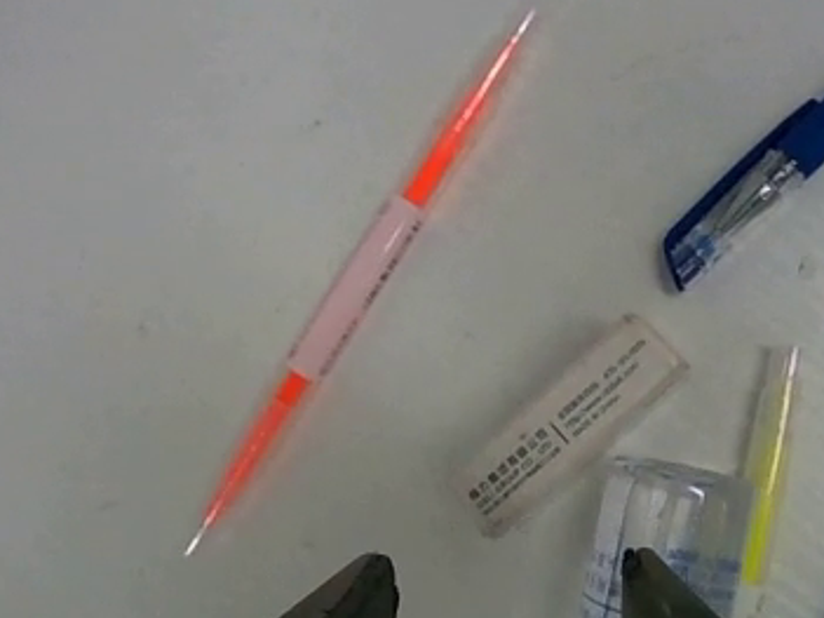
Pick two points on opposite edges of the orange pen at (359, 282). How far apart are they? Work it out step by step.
True size ≈ 15.6 cm
Endpoints: (187, 556), (532, 10)
Apparent size = √((532 - 187)² + (556 - 10)²) = 646 px
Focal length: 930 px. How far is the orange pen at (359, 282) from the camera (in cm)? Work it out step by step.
Depth = focal length · true size / apparent size = 930 · 15.6 / 646 = 22.5 cm
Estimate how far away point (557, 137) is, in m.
0.214
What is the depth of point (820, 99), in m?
0.203
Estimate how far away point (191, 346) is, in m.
0.231
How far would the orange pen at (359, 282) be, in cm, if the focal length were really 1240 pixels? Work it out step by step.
Depth = focal length · true size / apparent size = 1240 · 15.6 / 646 = 29.9 cm
